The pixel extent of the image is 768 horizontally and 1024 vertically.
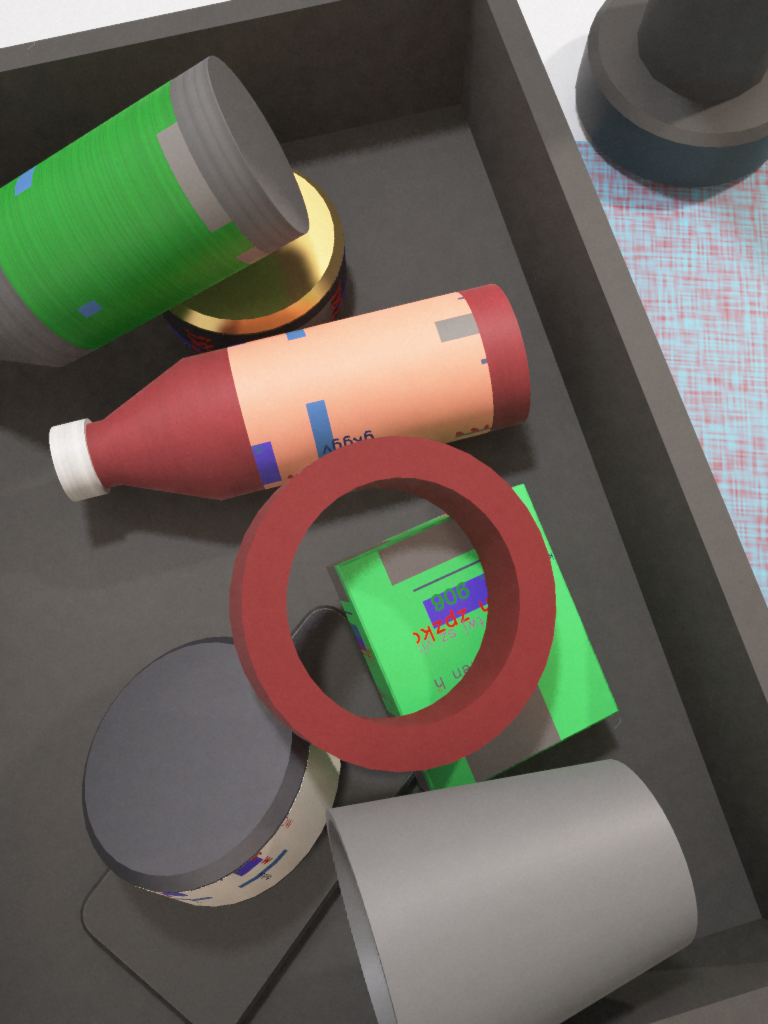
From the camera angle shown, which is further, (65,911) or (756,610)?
(65,911)

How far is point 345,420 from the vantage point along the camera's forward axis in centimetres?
32.1

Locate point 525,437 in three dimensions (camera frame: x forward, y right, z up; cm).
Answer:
(37.2, 6.0, 3.2)

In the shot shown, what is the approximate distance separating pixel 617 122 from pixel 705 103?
0.038 meters

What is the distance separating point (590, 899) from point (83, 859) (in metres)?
0.192

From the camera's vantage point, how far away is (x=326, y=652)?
0.336m

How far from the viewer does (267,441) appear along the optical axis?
0.319 m

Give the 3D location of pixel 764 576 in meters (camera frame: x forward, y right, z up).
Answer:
(0.357, 0.156, -0.026)

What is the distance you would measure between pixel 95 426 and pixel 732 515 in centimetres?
26.0

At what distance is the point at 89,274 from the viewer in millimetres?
300

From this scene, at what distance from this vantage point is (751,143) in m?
0.386

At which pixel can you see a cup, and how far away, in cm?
[511,895], 22.2 cm

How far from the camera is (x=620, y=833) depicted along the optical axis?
23.6 cm

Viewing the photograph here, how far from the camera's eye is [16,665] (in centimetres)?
34.2

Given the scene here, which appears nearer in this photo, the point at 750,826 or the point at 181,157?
the point at 181,157

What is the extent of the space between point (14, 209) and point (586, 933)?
0.287 m

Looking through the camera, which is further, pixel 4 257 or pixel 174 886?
pixel 4 257

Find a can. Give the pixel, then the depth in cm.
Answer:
(202, 782), 27.8 cm

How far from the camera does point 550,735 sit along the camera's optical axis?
0.305 m
